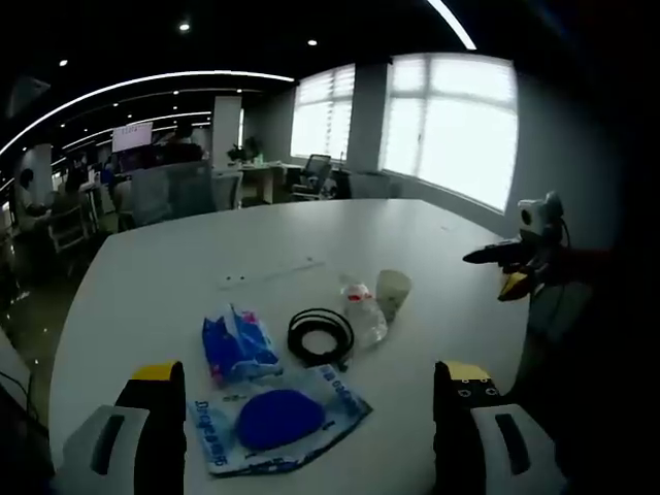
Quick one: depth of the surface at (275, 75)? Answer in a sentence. I'd say 3.440m.
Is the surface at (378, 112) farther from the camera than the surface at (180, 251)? Yep
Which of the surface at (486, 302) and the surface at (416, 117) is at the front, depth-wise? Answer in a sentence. The nearer one is the surface at (486, 302).
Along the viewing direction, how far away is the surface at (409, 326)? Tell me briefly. Close to 0.376m.
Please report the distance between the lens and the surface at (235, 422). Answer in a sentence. I'd estimate 0.206m.
